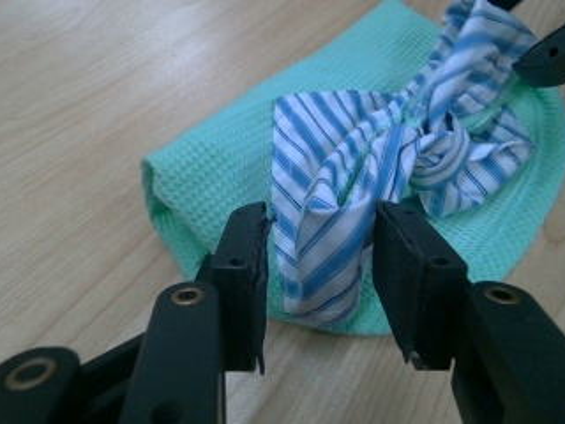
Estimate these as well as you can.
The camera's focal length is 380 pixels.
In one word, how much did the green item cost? Unknown
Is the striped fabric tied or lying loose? Tied in a knot
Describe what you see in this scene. A blue-and-white striped cloth is knotted on top of a folded mint-green textured towel, on a light wood-grain surface. Black gripper fingers reach in from the bottom of the view, around the near end of the striped cloth. Another dark piece shows at the upper right edge.
Looking at this photo, what's the depth of the knotted blue-and-white striped cloth located at (384, 159)? I'd estimate 10.7 cm.
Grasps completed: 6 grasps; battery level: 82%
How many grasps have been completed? 6 grasps
what is distance of the folded green towel located at (218, 166) to the camera That's 13.6 cm.
